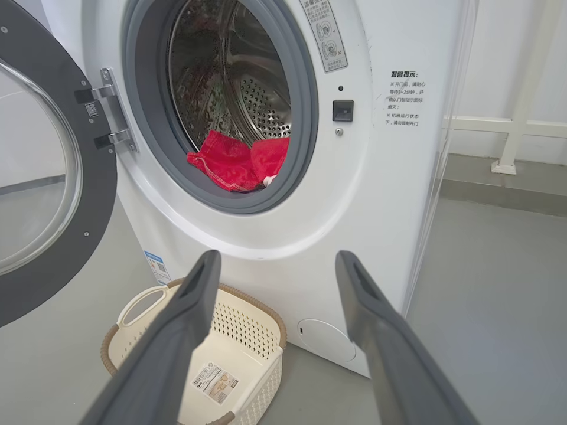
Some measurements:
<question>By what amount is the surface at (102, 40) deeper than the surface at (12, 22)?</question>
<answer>approximately 7.8 cm</answer>
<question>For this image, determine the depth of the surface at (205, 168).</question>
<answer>approximately 51.5 cm</answer>
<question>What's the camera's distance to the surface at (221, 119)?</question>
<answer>approximately 58.7 cm</answer>
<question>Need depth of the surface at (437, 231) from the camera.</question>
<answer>approximately 81.9 cm</answer>
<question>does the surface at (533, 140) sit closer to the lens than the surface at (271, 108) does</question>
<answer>no</answer>
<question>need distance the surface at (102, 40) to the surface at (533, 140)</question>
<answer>approximately 115.2 cm</answer>
